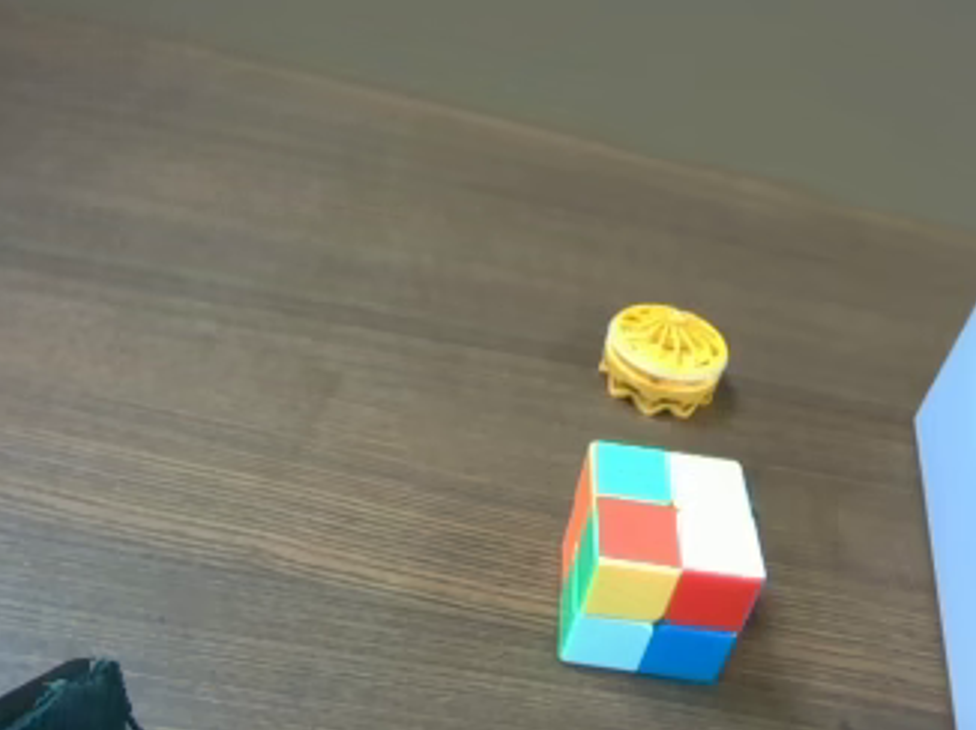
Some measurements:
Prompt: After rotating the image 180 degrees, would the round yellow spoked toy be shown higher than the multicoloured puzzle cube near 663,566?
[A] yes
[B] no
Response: [B]

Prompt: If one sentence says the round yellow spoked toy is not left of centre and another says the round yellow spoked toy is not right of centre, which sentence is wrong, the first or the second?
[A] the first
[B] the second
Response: [B]

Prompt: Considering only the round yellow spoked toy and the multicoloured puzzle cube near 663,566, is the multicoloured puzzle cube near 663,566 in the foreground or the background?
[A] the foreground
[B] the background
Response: [A]

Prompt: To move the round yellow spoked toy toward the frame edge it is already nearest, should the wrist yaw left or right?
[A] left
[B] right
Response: [A]

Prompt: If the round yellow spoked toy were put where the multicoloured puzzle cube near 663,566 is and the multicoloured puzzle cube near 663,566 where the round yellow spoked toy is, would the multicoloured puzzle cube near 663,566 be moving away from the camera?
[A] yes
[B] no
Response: [A]

